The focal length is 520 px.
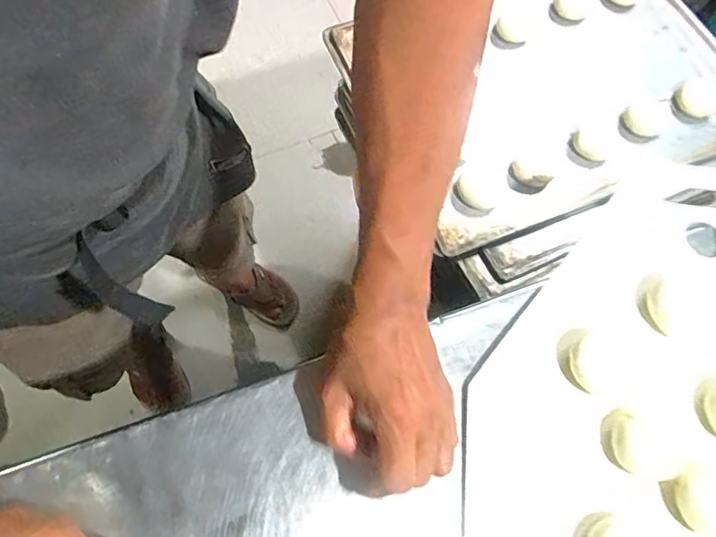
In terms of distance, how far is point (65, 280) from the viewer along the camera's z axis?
0.436m

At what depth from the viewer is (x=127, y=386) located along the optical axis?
1.051m

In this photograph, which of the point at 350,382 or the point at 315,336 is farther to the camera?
the point at 315,336

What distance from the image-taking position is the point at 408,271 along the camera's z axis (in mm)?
341

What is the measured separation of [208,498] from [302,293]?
2.861ft

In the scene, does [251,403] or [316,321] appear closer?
[251,403]

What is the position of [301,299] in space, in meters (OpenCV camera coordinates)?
(-0.133, 0.072, 1.210)

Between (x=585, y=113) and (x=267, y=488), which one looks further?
(x=585, y=113)

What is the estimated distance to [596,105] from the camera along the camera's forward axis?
662 mm

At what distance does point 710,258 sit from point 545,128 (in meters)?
0.270

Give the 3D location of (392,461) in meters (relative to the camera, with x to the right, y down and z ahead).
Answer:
(0.020, 0.117, 0.319)

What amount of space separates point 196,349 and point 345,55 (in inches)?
29.36

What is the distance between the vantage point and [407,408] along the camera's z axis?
32.4cm

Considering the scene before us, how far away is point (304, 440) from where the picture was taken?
36.8cm

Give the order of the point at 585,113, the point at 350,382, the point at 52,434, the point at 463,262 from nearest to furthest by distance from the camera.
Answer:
1. the point at 350,382
2. the point at 463,262
3. the point at 585,113
4. the point at 52,434

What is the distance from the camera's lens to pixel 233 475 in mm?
358

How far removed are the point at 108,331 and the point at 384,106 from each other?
445 millimetres

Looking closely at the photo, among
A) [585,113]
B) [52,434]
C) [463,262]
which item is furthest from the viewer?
[52,434]

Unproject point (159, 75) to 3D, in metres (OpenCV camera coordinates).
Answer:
(-0.112, -0.109, 0.290)

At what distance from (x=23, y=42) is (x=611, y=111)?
649 millimetres

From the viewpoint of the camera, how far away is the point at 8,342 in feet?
1.634

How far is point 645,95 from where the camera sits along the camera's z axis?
2.187ft

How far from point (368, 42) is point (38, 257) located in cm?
25.4
